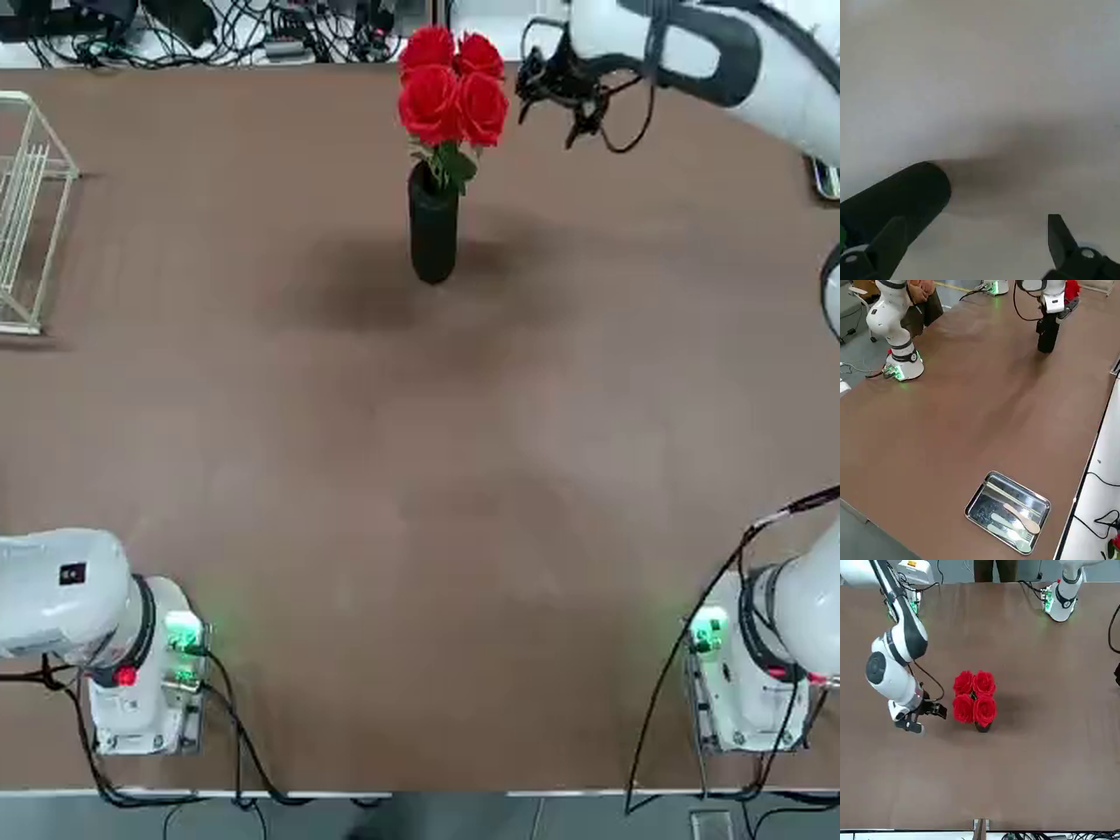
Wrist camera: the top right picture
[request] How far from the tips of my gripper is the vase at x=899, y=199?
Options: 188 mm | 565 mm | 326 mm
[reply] 188 mm
